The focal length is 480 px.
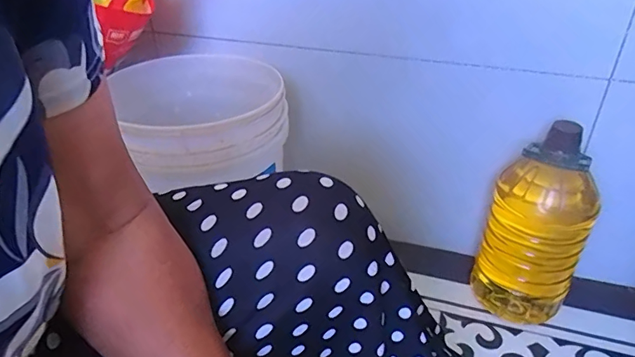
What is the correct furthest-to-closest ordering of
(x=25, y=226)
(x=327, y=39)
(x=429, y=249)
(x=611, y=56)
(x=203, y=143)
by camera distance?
(x=429, y=249)
(x=327, y=39)
(x=611, y=56)
(x=203, y=143)
(x=25, y=226)

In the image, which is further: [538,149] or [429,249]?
[429,249]

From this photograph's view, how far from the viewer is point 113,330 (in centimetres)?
33.6

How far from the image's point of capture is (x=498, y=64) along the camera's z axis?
0.759m

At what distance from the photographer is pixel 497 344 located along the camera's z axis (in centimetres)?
79.6

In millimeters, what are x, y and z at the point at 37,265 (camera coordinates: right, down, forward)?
(-153, 47, 260)

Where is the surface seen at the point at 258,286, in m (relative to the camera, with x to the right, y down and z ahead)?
(-0.049, 0.090, 0.395)

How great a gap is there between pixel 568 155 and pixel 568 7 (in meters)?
0.226

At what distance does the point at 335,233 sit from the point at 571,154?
0.482 m

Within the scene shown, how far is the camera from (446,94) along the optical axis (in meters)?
0.828

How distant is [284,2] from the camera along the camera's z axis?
82.8cm

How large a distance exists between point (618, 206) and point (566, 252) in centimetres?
29.2

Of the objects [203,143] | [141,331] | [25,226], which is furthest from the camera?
[203,143]

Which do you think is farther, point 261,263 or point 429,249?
point 429,249

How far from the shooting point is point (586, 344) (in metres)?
0.801

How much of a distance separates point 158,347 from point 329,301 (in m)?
0.142

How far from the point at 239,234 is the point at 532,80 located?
1.893 ft

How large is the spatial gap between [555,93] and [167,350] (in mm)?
675

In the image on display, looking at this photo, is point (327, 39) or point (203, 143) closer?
point (203, 143)

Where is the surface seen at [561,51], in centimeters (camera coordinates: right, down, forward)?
(38.0, -19.8, 74.1)

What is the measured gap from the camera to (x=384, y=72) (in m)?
0.837

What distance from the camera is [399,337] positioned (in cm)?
46.4

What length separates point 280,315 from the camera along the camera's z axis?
1.322 ft
